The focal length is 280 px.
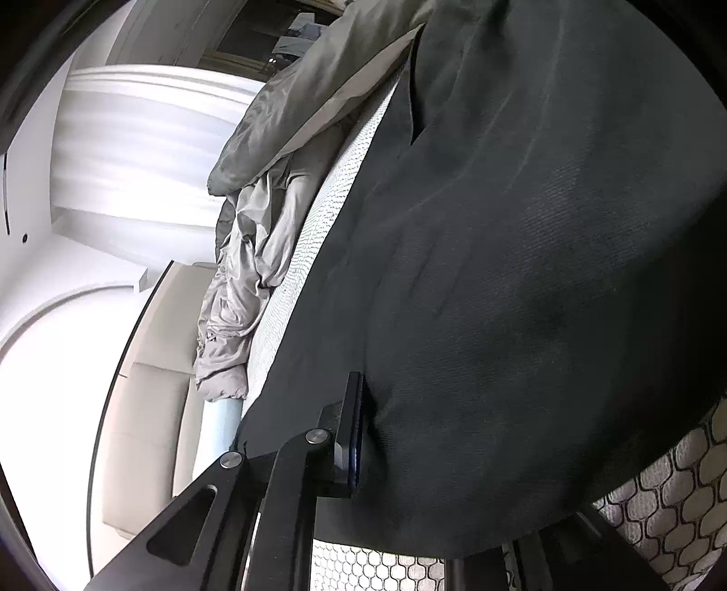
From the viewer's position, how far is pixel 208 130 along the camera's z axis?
1318 mm

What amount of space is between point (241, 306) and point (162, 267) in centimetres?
159.9

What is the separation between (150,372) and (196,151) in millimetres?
1439

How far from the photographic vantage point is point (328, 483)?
0.065 meters

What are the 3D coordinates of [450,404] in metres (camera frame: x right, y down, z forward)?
(0.024, 0.029, 0.079)

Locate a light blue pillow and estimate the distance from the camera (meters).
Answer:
(223, 414), 0.915 meters

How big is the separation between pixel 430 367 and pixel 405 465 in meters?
0.035

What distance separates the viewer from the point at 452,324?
8.6 centimetres

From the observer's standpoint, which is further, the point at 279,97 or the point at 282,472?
the point at 279,97

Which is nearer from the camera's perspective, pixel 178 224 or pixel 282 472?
pixel 282 472

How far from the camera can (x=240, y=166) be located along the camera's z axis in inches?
25.60

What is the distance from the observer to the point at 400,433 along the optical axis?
0.089m

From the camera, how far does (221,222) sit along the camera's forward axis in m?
1.085

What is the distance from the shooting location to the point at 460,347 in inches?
3.23

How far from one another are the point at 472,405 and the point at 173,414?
60.26 inches

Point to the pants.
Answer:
(523, 273)

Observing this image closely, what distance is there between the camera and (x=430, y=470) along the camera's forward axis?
0.074 meters

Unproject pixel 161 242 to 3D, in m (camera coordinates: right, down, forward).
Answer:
(-1.655, -0.520, 1.681)

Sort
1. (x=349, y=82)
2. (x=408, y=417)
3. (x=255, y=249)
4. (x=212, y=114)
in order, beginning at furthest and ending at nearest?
(x=212, y=114) > (x=255, y=249) > (x=349, y=82) > (x=408, y=417)
